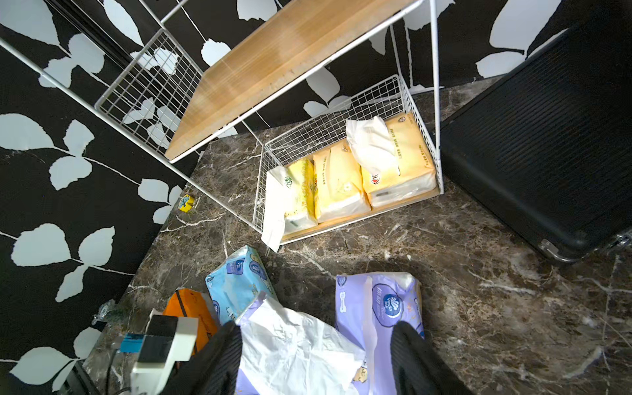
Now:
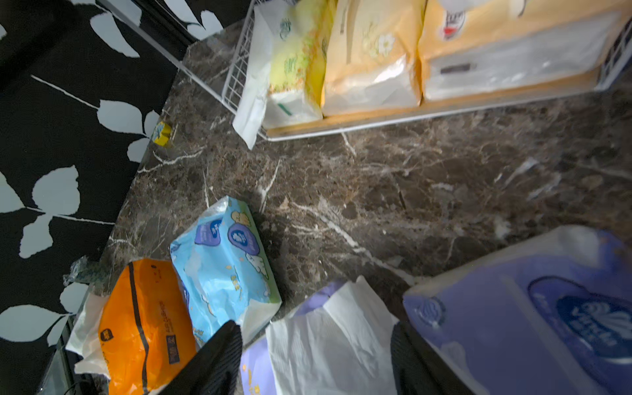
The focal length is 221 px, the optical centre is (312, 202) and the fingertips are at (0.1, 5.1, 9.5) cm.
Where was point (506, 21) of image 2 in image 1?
[395, 177]
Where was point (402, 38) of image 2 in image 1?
[355, 184]
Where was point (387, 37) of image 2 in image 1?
[347, 184]
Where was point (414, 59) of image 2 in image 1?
[363, 192]
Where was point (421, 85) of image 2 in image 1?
[369, 202]
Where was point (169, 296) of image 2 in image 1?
[203, 311]
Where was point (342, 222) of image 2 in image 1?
[316, 258]
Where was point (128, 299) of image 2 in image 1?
[180, 312]
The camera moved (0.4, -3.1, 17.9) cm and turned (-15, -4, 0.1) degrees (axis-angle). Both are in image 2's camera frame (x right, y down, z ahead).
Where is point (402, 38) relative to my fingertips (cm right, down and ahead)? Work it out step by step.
Same point in image 1: (355, 184)
Lens distortion: small, but non-square pixels can throw off triangulation
Depth: about 15.4 cm
Right of the camera: about 6.3 cm
Down from the camera: about -10.7 cm
From the fingertips = (right, down, depth) - fingertips = (6.3, -10.7, 15.4) - (0.1, 5.1, 9.5) = (6.2, -15.8, 5.9) cm
Between the fingers? no
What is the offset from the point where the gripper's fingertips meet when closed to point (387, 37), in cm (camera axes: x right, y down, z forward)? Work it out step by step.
Same point in image 1: (347, 184)
Lens distortion: small, but non-square pixels can throw off triangulation
Depth: about 15.9 cm
Right of the camera: about 5.4 cm
Down from the camera: about -11.1 cm
From the fingertips = (right, down, depth) - fingertips = (5.4, -11.1, 15.9) - (0.1, 5.1, 9.5) = (5.3, -16.2, 6.4) cm
Between the fingers? no
